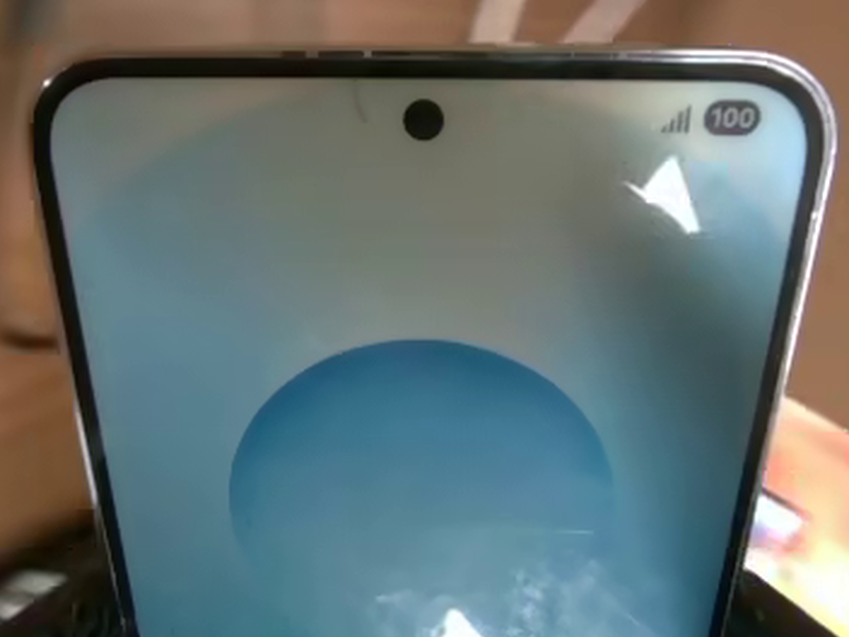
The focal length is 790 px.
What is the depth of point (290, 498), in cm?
8.6
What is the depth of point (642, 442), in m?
0.082
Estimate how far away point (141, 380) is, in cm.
8.1
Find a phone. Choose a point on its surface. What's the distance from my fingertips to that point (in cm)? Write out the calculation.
Where the fingertips would meet: pixel (413, 605), depth ≈ 9.5 cm
Phone: pixel (432, 264), depth ≈ 7.6 cm
Ahead = object depth - fingertip depth = 7.6 - 9.5 = -1.9 cm
Right of the fingertips ≈ 0.2 cm
Down from the fingertips ≈ -4.0 cm
Straight-line distance = √(ahead² + right² + down²) = √((-1.9)² + 0.2² + (-4.0)²) = 4.4 cm
